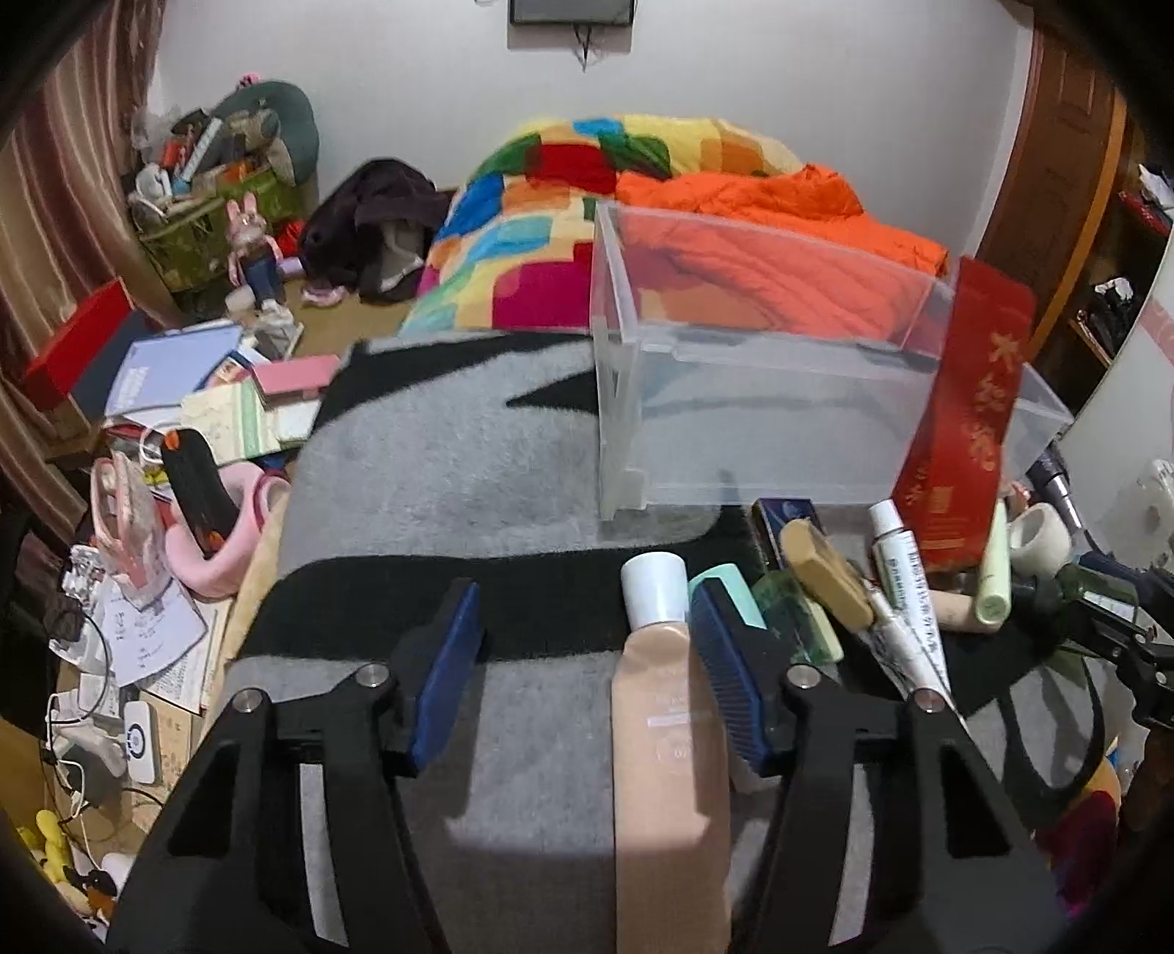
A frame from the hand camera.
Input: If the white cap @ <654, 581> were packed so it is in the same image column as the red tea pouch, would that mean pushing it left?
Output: No.
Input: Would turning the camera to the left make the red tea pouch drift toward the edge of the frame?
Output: Yes.
